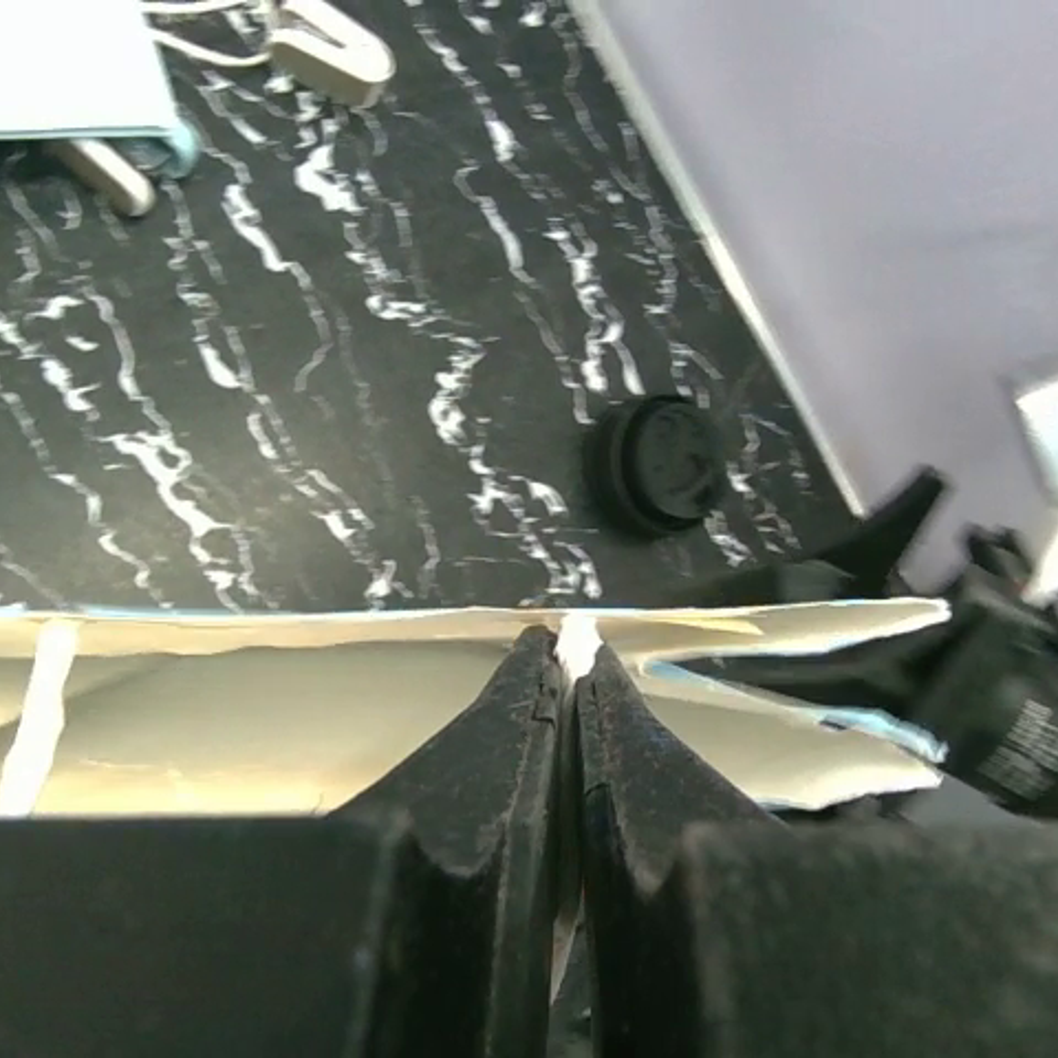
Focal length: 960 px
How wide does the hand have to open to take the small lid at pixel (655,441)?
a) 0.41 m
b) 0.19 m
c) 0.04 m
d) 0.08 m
d) 0.08 m
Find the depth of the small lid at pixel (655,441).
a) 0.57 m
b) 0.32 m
a) 0.57 m
